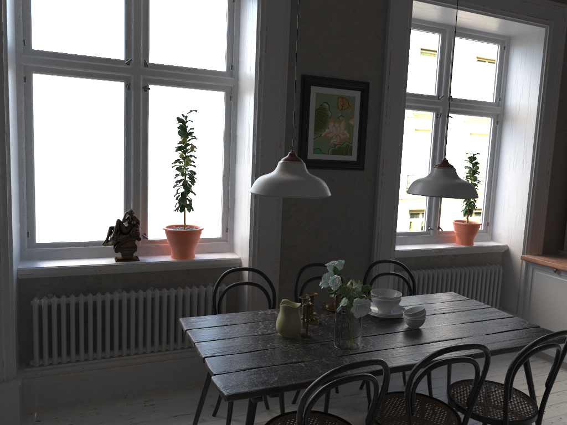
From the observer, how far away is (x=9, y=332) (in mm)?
2693

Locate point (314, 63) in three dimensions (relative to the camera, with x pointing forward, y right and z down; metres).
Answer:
(3.26, 0.06, -0.99)

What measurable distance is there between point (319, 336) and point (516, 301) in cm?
261

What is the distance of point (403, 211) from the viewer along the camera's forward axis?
8.56 metres

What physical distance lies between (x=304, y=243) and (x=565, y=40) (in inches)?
112

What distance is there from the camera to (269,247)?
3264 millimetres

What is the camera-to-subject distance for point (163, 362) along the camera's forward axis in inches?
129

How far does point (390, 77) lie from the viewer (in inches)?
137

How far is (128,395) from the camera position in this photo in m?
3.22

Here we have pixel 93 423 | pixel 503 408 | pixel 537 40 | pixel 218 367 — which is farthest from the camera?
pixel 537 40

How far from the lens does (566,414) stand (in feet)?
10.7

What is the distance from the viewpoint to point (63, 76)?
3009mm

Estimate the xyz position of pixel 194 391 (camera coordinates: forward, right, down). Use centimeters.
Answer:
(333, -75, 122)

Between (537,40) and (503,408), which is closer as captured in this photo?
(503,408)

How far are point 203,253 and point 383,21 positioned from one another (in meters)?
2.06

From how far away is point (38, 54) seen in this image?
9.64 ft

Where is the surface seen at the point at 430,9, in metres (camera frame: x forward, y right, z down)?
(3.71, 0.95, -1.53)

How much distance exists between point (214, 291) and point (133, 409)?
934mm

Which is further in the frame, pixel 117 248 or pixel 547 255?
pixel 547 255

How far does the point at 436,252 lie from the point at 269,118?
1890 mm

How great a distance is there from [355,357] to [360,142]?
1.69 metres

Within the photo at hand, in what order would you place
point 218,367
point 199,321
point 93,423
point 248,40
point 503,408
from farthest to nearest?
1. point 248,40
2. point 93,423
3. point 199,321
4. point 503,408
5. point 218,367
